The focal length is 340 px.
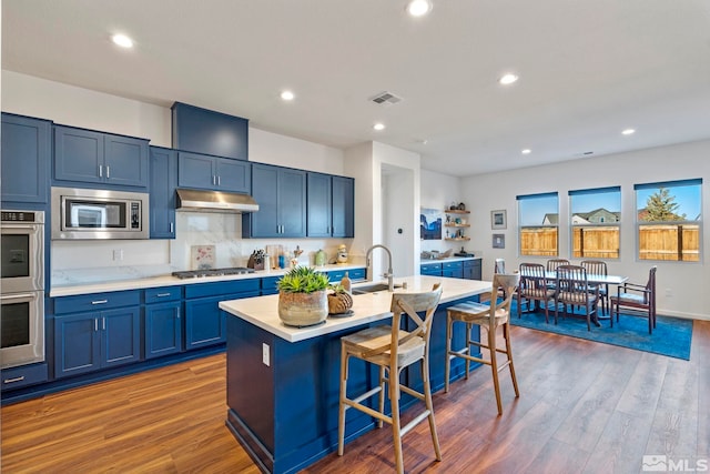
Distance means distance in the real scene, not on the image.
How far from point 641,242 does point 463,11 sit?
569 cm

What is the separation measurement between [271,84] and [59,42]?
63.0 inches

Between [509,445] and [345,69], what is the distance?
3.13m

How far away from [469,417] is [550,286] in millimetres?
3717

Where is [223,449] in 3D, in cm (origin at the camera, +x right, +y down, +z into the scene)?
(-85, 137, 217)

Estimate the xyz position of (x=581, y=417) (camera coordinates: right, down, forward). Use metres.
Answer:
(1.68, 1.34, 2.50)

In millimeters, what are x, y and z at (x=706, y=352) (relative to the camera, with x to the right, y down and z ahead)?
(3930, 1291, 3775)

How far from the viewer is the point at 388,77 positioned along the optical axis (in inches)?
122

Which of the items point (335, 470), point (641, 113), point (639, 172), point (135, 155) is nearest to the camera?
point (335, 470)

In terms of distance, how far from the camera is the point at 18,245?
2676 millimetres

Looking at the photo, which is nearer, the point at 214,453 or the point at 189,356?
the point at 214,453

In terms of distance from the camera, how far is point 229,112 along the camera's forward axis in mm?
3996

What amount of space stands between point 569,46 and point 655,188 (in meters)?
4.57

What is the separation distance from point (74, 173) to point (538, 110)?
4818 millimetres

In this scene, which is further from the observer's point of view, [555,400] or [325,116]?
[325,116]

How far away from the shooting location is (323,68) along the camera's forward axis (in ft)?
9.70

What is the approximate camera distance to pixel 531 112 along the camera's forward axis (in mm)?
3965

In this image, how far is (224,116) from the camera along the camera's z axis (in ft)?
13.3

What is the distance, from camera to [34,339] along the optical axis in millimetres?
2738

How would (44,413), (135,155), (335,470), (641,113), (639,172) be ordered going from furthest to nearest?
(639,172) > (641,113) > (135,155) > (44,413) > (335,470)

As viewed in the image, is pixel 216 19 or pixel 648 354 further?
pixel 648 354

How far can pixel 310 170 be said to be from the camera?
5.23m

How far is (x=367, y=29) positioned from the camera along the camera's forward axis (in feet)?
7.87
